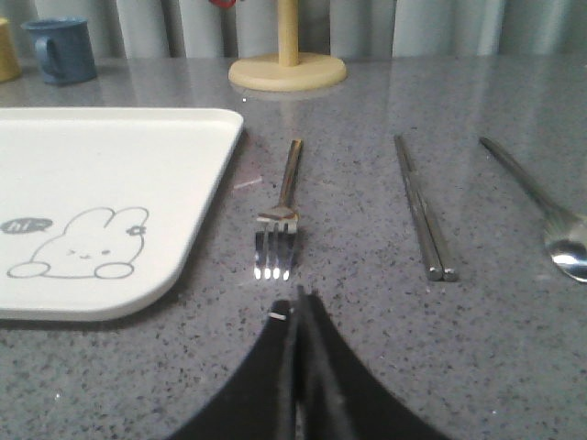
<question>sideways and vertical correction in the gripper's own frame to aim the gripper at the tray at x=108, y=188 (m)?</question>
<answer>0.13 m to the left; 0.03 m down</answer>
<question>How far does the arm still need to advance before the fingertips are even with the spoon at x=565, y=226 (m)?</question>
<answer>0.15 m</answer>
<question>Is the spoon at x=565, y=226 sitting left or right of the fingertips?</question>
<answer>right</answer>
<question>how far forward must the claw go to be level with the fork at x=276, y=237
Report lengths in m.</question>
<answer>0.12 m</answer>
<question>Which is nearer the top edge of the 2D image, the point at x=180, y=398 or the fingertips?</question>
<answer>the fingertips</answer>
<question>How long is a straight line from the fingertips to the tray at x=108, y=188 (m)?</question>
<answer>0.25 m</answer>
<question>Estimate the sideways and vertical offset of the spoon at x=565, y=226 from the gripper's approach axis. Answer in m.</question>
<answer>0.15 m to the right; 0.03 m down</answer>
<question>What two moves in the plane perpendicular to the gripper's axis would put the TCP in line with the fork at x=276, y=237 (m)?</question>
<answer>0.01 m to the left; 0.03 m down</answer>
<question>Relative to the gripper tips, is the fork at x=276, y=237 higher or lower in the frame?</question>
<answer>higher</answer>
